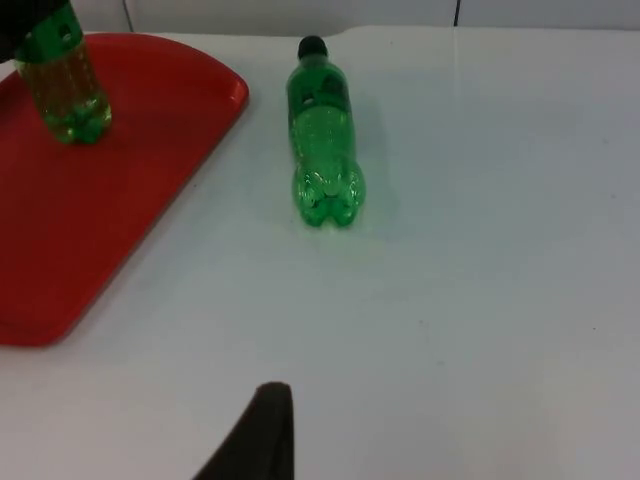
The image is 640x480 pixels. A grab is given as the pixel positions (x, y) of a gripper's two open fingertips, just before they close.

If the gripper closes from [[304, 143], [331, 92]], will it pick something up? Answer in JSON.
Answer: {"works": false, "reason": "too_narrow"}

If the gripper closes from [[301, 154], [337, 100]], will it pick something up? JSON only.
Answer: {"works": false, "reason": "too_narrow"}

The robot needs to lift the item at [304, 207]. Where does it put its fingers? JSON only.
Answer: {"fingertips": [[276, 120], [360, 113]]}

